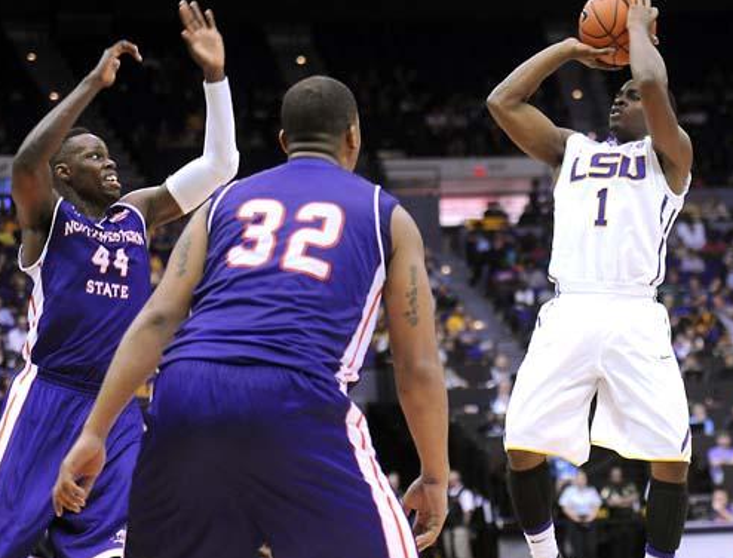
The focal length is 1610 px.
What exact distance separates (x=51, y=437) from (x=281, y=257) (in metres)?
2.64

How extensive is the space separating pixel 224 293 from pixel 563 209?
3112 mm

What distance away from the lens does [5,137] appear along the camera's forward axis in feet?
102

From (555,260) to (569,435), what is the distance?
818 mm

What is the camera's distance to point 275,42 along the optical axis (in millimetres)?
35542

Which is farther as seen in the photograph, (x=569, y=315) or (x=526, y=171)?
(x=526, y=171)

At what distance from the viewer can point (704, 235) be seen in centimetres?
2869

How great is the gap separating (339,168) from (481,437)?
17.1 metres

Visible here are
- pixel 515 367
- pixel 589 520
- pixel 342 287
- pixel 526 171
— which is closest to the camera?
pixel 342 287

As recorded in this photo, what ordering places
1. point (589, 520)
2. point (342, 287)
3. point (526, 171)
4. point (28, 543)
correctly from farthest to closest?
point (526, 171) → point (589, 520) → point (28, 543) → point (342, 287)

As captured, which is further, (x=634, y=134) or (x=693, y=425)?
(x=693, y=425)

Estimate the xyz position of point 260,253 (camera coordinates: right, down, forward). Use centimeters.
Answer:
(-31, -8, 474)

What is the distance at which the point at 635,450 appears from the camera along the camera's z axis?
7.27 metres

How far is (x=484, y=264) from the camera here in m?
27.6

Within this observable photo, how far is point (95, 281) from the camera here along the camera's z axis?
23.5 ft

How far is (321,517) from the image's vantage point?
4.53 meters

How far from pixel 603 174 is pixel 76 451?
11.6 ft

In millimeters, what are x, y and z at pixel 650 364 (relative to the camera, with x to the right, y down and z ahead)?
(1276, 383, 7242)

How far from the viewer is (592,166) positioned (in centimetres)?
753

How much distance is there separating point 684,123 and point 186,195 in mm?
27704

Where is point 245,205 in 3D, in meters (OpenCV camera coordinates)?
(-0.36, -0.22, 4.83)

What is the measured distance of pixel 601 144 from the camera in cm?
768

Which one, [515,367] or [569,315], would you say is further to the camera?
[515,367]
